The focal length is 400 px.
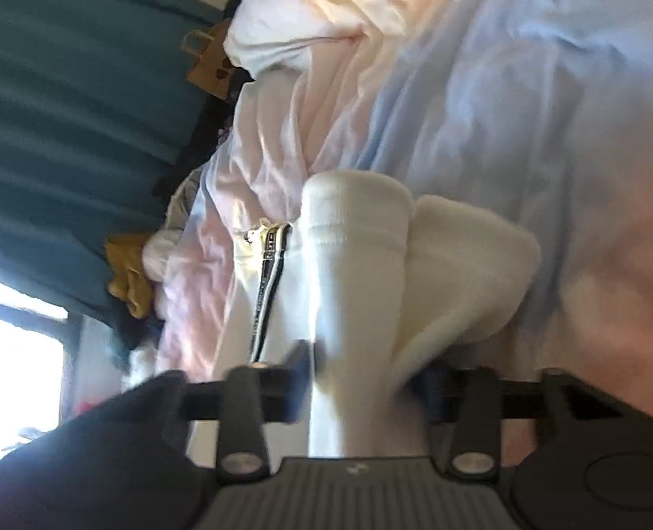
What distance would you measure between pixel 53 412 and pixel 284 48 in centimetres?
193.7

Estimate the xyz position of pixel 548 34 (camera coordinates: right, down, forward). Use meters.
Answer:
(0.111, -0.119, 0.154)

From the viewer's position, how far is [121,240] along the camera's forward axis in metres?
1.303

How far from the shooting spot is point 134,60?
1.511 m

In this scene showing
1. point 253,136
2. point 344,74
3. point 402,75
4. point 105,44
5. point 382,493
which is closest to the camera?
point 382,493

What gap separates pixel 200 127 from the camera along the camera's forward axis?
1.628 m

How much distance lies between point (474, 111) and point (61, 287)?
158.2cm

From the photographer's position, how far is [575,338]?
114mm

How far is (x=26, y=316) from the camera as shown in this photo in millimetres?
1478

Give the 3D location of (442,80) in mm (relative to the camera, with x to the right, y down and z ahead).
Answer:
(72, -117, 224)

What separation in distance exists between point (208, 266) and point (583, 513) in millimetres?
461

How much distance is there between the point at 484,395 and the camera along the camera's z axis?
0.073 m

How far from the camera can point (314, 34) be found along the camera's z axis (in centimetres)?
40.3

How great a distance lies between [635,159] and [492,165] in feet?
0.238

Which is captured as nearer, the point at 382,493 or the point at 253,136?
the point at 382,493

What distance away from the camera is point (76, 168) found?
4.617 feet

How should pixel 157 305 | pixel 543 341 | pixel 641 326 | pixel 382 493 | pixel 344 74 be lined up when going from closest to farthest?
pixel 382 493
pixel 641 326
pixel 543 341
pixel 344 74
pixel 157 305

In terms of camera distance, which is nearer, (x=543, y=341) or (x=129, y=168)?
(x=543, y=341)

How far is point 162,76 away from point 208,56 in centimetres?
35.0

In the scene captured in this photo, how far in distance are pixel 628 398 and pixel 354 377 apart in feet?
0.278

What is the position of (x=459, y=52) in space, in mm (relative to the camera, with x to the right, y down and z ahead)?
(82, -136, 218)

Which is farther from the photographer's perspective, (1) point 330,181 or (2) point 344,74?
(2) point 344,74

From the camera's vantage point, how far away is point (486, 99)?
0.184 metres
